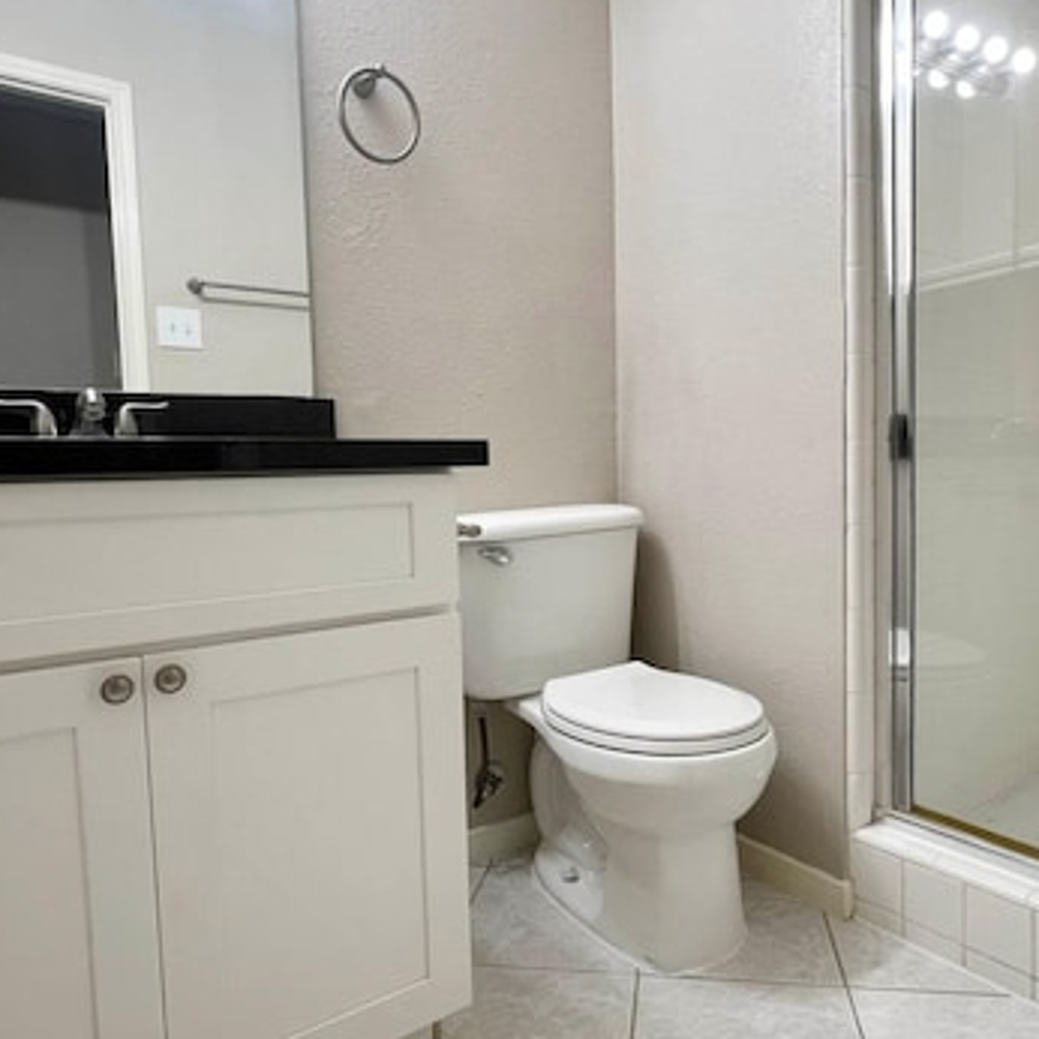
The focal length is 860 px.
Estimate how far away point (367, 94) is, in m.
1.549
